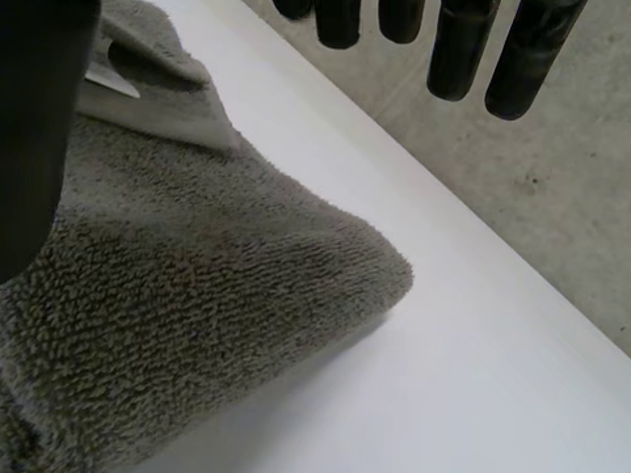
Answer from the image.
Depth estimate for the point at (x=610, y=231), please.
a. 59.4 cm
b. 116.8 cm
a
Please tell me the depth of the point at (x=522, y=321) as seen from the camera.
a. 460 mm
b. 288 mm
a
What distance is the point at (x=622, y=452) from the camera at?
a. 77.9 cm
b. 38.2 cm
b
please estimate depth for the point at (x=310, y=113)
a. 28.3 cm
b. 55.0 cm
b
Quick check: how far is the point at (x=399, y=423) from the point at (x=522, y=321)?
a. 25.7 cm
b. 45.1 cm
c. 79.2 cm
a
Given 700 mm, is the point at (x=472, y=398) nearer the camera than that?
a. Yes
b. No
a
